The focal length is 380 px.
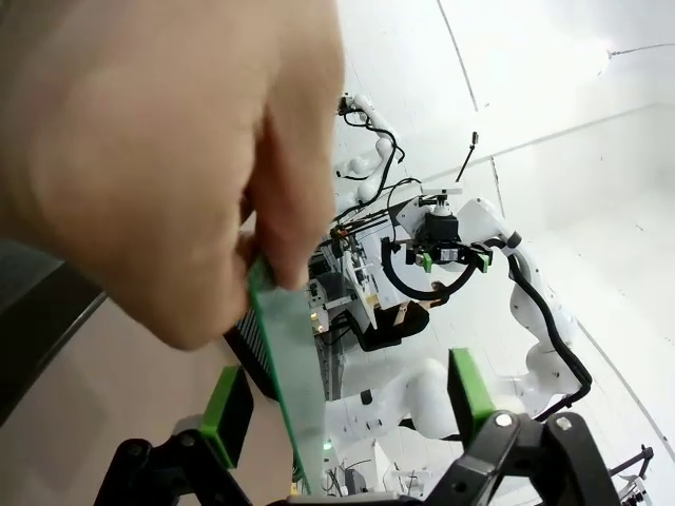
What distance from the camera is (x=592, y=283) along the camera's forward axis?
342.1cm

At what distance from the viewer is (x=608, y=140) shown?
12.502 feet

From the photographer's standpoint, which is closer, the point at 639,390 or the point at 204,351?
the point at 204,351

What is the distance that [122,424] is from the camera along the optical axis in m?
0.245

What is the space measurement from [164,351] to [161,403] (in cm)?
5.3

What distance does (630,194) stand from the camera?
4.170m

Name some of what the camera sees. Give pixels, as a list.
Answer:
- PCB [291, 370]

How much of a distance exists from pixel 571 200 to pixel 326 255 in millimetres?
3639

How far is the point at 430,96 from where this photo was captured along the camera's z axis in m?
3.677

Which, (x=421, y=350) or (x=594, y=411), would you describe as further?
(x=421, y=350)

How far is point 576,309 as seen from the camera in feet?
10.707

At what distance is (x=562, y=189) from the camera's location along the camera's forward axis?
4175 mm

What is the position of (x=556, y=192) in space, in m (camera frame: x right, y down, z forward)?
(2.746, -0.830, 4.205)

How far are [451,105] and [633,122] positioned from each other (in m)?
2.615

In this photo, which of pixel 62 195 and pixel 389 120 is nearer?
pixel 62 195

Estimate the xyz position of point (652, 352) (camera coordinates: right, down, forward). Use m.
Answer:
(2.704, 0.807, 2.408)

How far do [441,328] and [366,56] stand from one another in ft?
9.738

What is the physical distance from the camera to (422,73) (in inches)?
140.02
